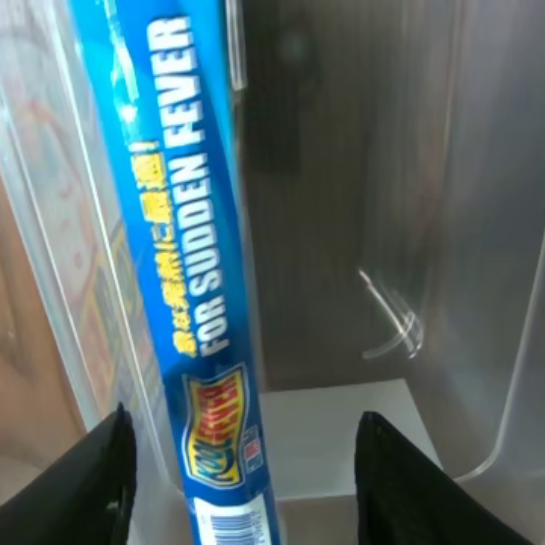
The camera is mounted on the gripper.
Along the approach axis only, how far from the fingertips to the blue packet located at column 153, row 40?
The blue packet located at column 153, row 40: 7 millimetres.
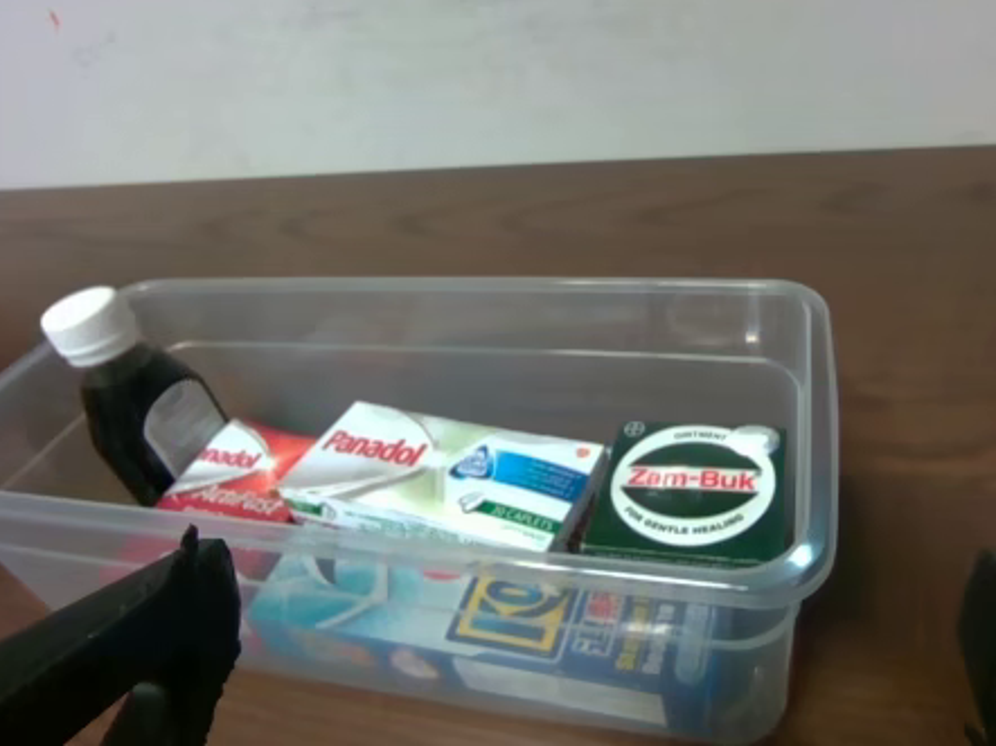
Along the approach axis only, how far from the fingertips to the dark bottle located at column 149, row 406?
The dark bottle located at column 149, row 406: 199 millimetres.
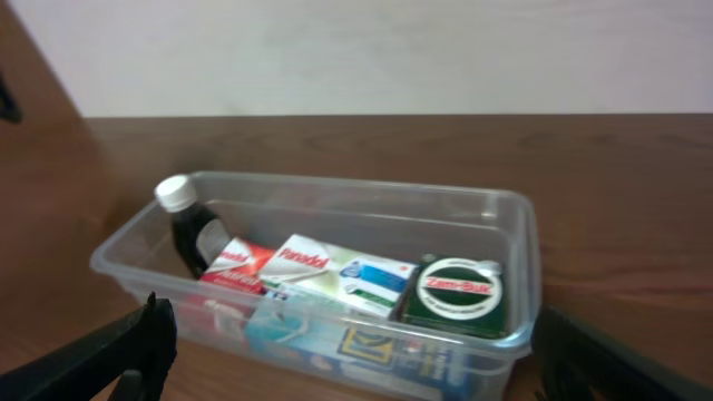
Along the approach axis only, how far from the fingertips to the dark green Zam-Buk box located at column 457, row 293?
The dark green Zam-Buk box located at column 457, row 293: 131 millimetres.
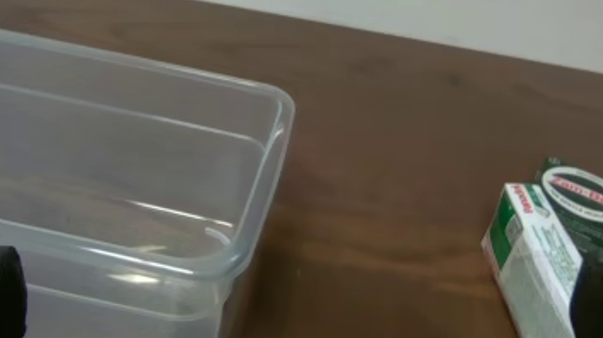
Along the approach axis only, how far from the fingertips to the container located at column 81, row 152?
The container located at column 81, row 152: 216 millimetres.
